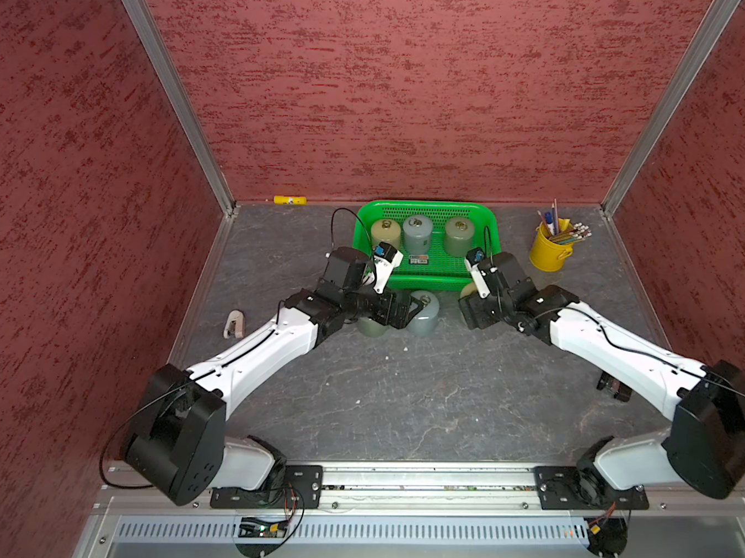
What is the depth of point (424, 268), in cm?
108.4
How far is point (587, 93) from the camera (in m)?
0.981
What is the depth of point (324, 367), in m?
0.911
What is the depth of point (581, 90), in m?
0.977
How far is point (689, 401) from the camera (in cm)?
42.7
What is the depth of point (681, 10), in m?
0.840
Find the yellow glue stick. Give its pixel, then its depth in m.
(293, 200), 1.243 m
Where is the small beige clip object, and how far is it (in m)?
(235, 319), 0.960 m
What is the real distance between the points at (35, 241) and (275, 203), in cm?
66.6
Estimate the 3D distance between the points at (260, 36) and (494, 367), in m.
0.906
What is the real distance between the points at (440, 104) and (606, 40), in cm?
38.8
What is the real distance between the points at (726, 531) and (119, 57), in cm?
146.7
